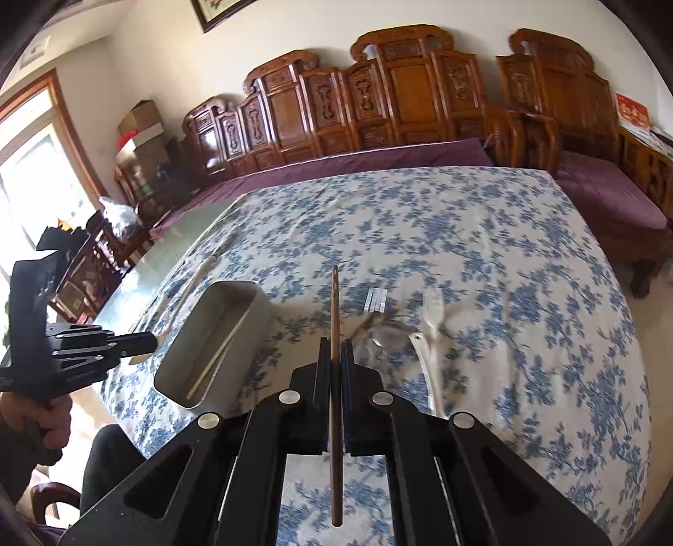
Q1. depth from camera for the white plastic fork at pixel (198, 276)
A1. 54.8 centimeters

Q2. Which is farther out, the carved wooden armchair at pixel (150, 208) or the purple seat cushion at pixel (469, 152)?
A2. the carved wooden armchair

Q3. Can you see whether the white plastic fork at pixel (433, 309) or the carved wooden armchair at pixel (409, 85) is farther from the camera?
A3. the carved wooden armchair

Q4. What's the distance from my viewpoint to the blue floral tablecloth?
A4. 22.7 centimeters

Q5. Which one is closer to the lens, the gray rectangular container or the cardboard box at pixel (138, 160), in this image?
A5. the gray rectangular container

